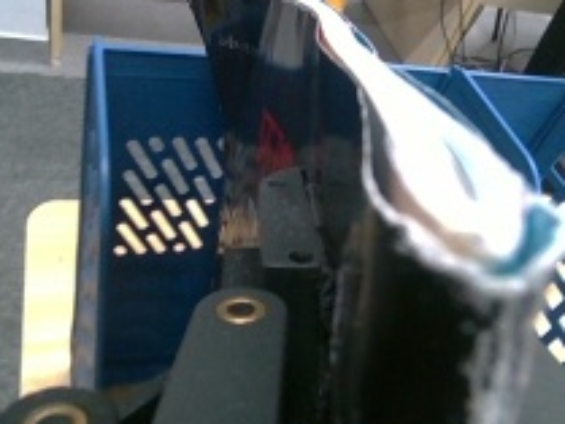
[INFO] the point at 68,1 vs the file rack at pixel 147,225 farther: the point at 68,1
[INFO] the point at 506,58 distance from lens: 2.1m
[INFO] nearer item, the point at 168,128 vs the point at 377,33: the point at 168,128
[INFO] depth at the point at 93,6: 1.8m
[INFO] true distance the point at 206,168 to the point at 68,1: 1.7m
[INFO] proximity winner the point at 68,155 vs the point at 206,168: the point at 206,168
